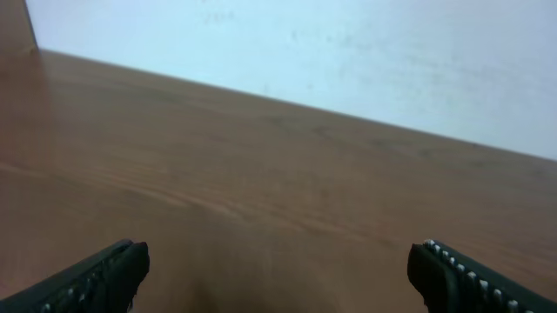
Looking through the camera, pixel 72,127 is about 0.391 m away.
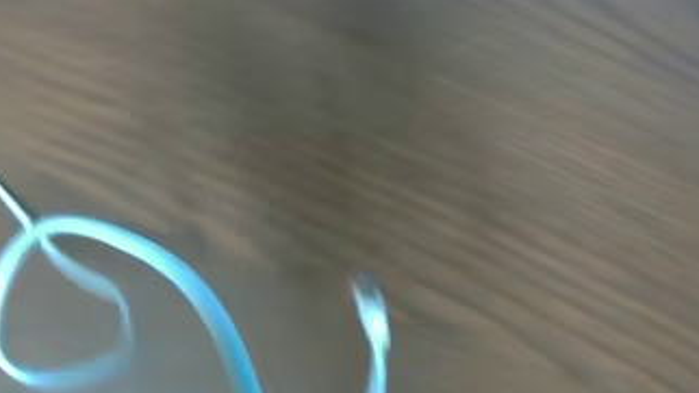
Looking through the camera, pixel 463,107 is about 0.419 m away.
